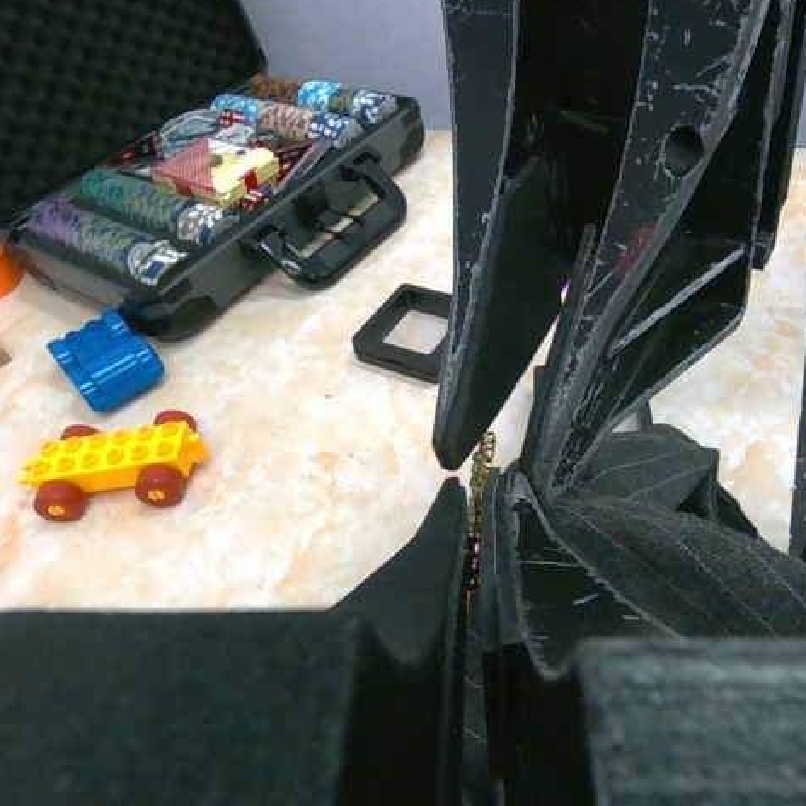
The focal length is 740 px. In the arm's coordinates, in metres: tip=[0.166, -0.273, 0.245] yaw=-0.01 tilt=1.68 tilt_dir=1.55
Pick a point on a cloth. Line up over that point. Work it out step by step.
Cloth: at (648, 520)
Spot straight below the gripper: below the image
Error right in the image ≈ 0.036 m
Error up in the image ≈ 0.032 m
Image right, in the arm's axes = (cos(yaw), sin(yaw)) = (cos(-0.01), sin(-0.01)) = (1.000, -0.010)
Image up, in the arm's axes = (-sin(yaw), cos(yaw)) = (0.010, 1.000)
Move = error right * image right + error up * image up = 0.036 * (1.000, -0.010) + 0.032 * (0.010, 1.000) = (0.036, 0.032) m
New position = tip + move = (0.166, -0.273) + (0.036, 0.032) = (0.202, -0.241) m
Length of the move = sqrt(0.036^2 + 0.032^2) = 0.048 m
Lined up to begin with (within 0.02 m)? 0.048 >= 0.02, so no
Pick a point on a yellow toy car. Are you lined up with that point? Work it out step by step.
Yellow toy car: at (86, 464)
Spot straight below the gripper: below the image
Error right in the image ≈ -0.281 m
Error up in the image ≈ 0.200 m
Image right, in the arm's axes = (cos(yaw), sin(yaw)) = (cos(-0.01), sin(-0.01)) = (1.000, -0.010)
Image up, in the arm's axes = (-sin(yaw), cos(yaw)) = (0.010, 1.000)
Move = error right * image right + error up * image up = -0.281 * (1.000, -0.010) + 0.200 * (0.010, 1.000) = (-0.279, 0.203) m
New position = tip + move = (0.166, -0.273) + (-0.279, 0.203) = (-0.113, -0.070) m
Length of the move = sqrt((-0.279)^2 + 0.203^2) = 0.345 m
Lined up (within 0.02 m)? 0.345 >= 0.02, so no
